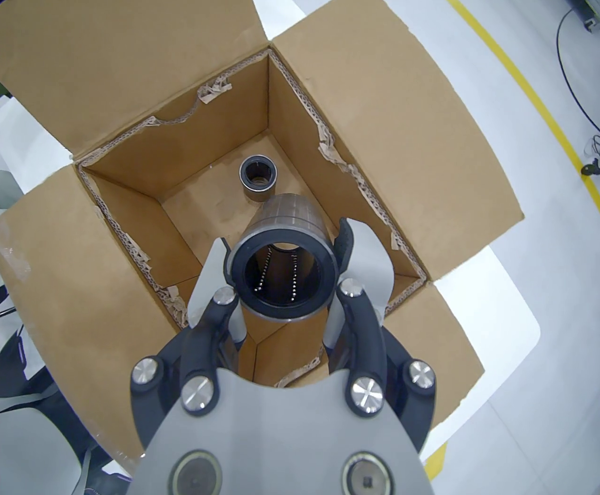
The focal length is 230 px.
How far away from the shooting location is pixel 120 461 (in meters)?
0.191

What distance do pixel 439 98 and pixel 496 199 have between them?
4.68 inches

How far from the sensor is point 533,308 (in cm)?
118.2

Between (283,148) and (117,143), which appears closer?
(117,143)

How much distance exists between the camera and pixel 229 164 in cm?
35.6

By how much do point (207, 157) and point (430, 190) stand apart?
0.302m

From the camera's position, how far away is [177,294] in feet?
0.717

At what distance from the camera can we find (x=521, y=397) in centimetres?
113.6

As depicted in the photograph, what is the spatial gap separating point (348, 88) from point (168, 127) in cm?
19.2

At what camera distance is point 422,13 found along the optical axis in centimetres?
113.2

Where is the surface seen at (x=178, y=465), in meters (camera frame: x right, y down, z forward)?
(-0.026, 0.048, 0.046)

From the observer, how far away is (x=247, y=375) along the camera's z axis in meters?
0.274

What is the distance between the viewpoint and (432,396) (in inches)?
2.59

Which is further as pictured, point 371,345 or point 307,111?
point 307,111

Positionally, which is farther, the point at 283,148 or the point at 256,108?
the point at 283,148

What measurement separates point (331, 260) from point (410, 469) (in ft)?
0.233

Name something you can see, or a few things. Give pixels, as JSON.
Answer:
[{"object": "black end ring", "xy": [288, 236]}]

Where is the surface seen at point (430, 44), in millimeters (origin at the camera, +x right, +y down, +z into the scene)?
(728, -1125, 1133)
